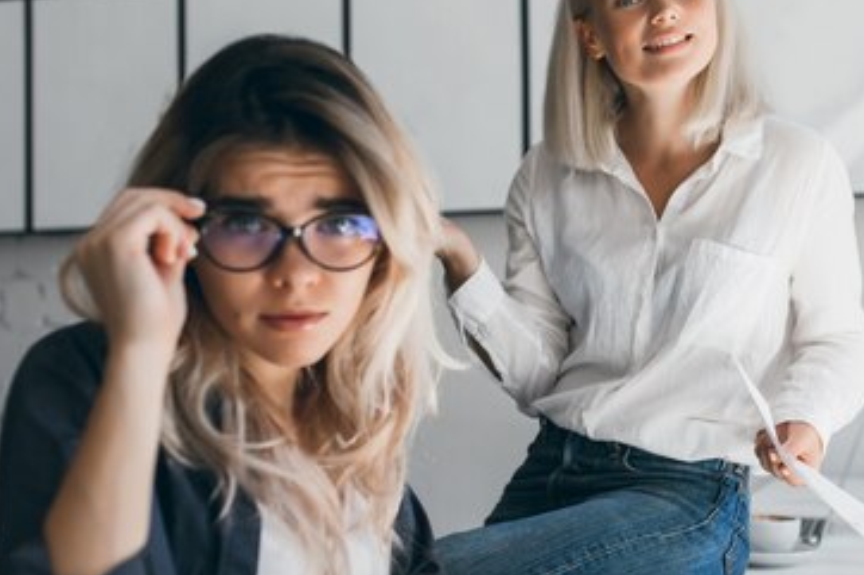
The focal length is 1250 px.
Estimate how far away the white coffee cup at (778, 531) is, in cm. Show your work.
Endpoints: (749, 533), (800, 533)
Real span ~ 6.6 cm
Apparent span = 800 - 749 = 51 px
Distance = focal length * real span / apparent span = 1250 * 6.6 / 51 = 161.8 cm
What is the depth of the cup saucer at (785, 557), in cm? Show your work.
Endpoints: (748, 559), (813, 555)
Real span ~ 8.4 cm
Apparent span = sqrt((813 - 748)**2 + (559 - 555)**2) = 65 px
Distance = focal length * real span / apparent span = 1250 * 8.4 / 65 = 161.5 cm
